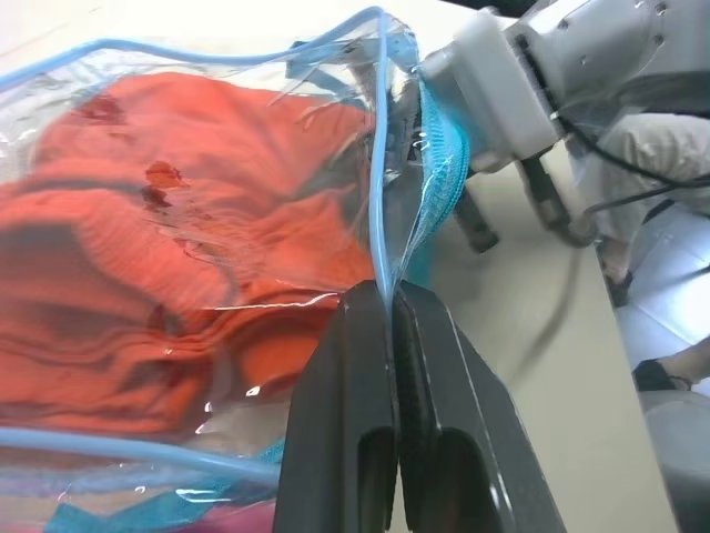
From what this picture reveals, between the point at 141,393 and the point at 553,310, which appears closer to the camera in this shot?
the point at 141,393

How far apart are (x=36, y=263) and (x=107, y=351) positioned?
0.128ft

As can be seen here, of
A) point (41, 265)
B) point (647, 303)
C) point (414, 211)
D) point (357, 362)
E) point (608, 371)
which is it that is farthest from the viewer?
point (647, 303)

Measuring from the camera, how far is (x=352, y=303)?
79mm

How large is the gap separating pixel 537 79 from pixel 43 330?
20.5 centimetres

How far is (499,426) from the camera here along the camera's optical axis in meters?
0.060

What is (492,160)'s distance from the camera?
0.170 m

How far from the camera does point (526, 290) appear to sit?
22.8 centimetres

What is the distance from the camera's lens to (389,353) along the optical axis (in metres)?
0.070

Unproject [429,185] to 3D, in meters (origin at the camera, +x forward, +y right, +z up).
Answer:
(0.110, 0.019, 0.021)

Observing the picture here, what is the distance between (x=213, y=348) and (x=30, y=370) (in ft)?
0.214

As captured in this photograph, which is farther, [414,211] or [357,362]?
[414,211]

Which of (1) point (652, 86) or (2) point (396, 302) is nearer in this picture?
(2) point (396, 302)

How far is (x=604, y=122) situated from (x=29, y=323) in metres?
0.258

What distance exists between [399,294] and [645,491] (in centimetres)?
16.1

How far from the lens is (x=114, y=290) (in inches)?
5.65

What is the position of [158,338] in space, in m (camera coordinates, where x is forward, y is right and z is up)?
(0.142, -0.064, -0.023)

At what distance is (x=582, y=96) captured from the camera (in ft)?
0.612

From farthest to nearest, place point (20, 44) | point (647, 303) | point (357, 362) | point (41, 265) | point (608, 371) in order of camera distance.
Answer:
1. point (647, 303)
2. point (20, 44)
3. point (608, 371)
4. point (41, 265)
5. point (357, 362)

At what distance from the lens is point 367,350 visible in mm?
69

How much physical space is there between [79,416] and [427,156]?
0.452ft

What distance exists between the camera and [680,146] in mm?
812

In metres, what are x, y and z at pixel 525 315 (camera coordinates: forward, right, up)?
(0.218, 0.085, -0.024)
